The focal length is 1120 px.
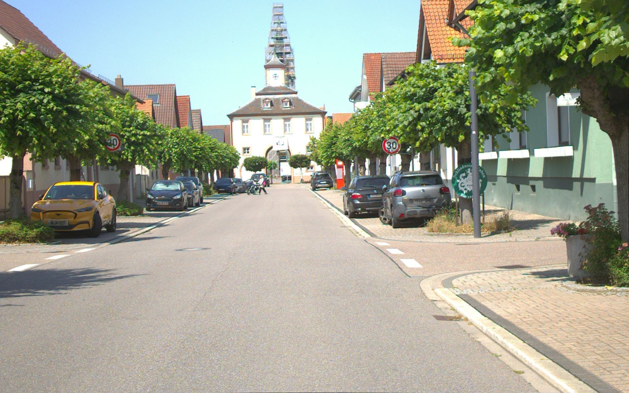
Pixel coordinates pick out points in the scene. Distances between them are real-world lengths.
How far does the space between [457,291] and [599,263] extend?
1.88 meters

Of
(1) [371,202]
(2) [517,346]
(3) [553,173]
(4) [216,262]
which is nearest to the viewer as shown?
(2) [517,346]

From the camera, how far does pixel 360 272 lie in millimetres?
17416

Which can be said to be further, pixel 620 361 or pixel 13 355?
pixel 13 355

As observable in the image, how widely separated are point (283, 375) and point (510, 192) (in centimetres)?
3290

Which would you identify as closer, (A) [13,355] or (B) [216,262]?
(A) [13,355]

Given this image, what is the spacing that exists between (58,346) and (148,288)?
16.9 feet

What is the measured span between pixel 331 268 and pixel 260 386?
32.4 ft

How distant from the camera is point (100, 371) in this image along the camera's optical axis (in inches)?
351

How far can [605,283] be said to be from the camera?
1480 centimetres

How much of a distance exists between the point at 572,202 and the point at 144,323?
2145 cm

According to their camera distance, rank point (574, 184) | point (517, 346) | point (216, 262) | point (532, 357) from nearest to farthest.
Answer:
1. point (532, 357)
2. point (517, 346)
3. point (216, 262)
4. point (574, 184)

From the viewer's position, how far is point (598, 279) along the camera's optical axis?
14808 millimetres

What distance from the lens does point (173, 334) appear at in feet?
35.6

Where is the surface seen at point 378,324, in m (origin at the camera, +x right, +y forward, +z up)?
(0.69, 11.78, -1.38)

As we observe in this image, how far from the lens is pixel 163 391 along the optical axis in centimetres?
793

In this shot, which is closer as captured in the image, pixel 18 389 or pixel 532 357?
pixel 18 389

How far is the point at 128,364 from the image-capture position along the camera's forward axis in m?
9.18

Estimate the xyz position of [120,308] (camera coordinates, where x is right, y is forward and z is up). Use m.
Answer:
(-2.28, 13.34, -1.36)

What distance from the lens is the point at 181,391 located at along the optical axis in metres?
8.01

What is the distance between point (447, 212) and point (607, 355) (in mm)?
19790

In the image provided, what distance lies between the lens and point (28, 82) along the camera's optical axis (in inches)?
1093

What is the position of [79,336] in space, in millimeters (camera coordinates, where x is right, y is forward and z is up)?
(-2278, 10993, -1400)
